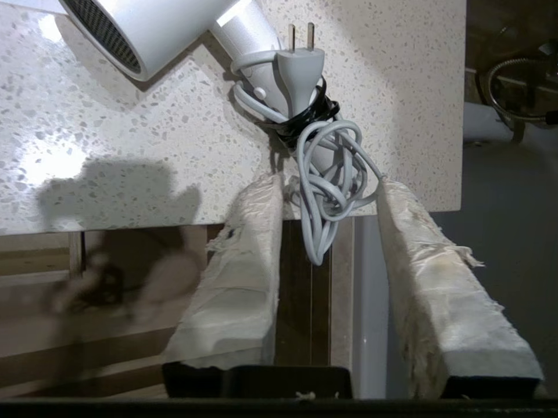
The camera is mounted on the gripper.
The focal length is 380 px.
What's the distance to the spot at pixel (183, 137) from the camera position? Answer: The camera is 26.6 centimetres from the spot at pixel (183, 137).
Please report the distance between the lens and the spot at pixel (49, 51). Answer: 22.8 centimetres, roughly.
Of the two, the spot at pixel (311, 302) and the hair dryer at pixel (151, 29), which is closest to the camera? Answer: The hair dryer at pixel (151, 29), it seems.
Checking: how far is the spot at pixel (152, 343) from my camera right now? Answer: Depth: 77.3 centimetres.
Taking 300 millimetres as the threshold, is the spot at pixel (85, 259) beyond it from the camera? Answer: yes
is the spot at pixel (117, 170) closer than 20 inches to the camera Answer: yes
